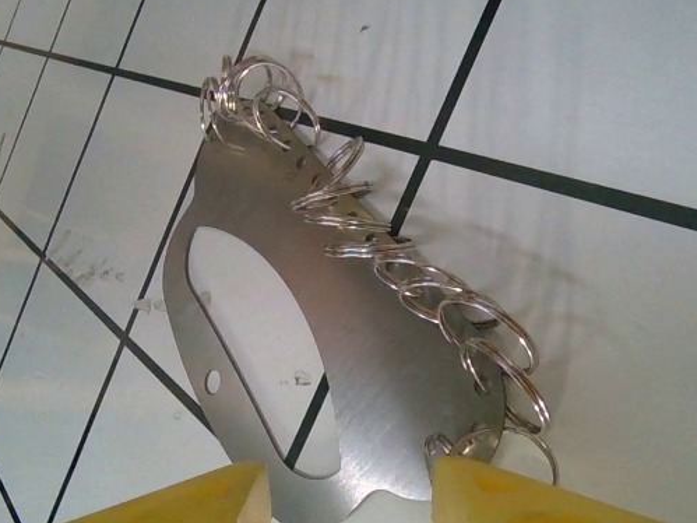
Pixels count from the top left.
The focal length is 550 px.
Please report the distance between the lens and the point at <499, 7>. 142 mm.
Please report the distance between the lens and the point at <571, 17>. 129 mm.
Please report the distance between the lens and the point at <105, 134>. 265 mm.
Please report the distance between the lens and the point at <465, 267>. 130 mm.
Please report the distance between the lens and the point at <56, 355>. 245 mm.
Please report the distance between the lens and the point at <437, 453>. 122 mm.
